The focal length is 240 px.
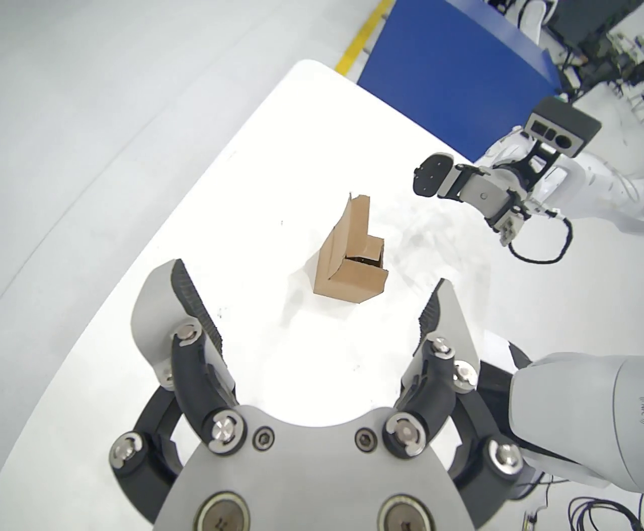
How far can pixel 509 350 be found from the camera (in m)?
0.914

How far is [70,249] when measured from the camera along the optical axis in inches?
34.55

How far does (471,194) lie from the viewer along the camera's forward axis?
31.3 cm

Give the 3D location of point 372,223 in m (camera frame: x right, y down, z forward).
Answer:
(0.114, -0.092, 0.462)

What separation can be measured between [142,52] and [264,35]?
0.785m

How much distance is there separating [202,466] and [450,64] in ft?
3.758

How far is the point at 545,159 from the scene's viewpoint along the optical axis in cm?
28.8

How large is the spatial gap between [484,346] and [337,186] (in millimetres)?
855

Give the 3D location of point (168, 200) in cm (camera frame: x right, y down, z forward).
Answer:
(-64.0, -31.6, 104.6)

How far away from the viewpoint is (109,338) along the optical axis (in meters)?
0.289

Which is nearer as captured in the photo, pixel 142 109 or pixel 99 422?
pixel 99 422

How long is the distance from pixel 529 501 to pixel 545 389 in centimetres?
134.5

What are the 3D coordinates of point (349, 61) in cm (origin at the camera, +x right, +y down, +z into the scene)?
(27.0, -155.2, 170.5)

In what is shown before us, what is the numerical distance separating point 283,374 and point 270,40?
207.3 centimetres

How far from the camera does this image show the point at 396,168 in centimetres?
52.5

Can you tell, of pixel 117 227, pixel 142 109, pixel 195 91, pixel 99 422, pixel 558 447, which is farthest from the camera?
pixel 195 91

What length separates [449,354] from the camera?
83mm

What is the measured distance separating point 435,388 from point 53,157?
153.8 cm

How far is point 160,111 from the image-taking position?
114.6cm

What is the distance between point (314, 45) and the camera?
5.365ft

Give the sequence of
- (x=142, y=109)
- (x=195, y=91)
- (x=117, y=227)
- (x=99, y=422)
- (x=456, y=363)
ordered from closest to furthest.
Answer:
(x=456, y=363) → (x=99, y=422) → (x=117, y=227) → (x=142, y=109) → (x=195, y=91)

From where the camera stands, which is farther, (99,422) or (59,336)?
(59,336)

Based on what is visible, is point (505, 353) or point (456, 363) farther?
point (505, 353)
